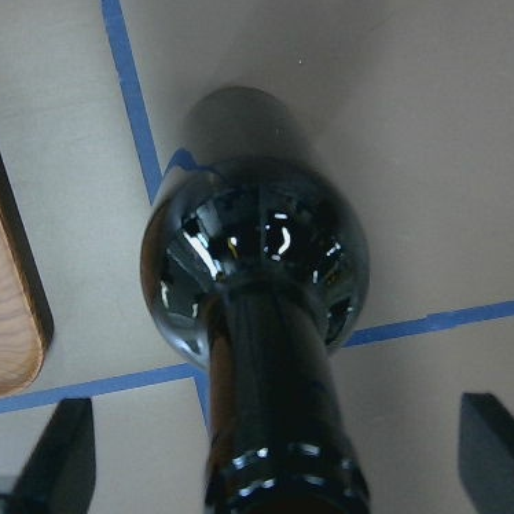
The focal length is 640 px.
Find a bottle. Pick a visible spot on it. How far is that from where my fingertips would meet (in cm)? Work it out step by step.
Where the fingertips would meet: pixel (272, 414), depth ≈ 16.0 cm
Bottle: pixel (254, 267), depth ≈ 17.3 cm
Forward = object depth - fingertip depth = 17.3 - 16.0 = 1.3 cm
Right of the fingertips ≈ -0.4 cm
Down from the fingertips ≈ -3.5 cm
Distance = √(forward² + right² + down²) = √(1.3² + (-0.4)² + (-3.5)²) = 3.8 cm
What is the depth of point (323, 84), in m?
0.33
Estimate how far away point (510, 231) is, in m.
0.35
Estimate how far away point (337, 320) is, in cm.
18.9
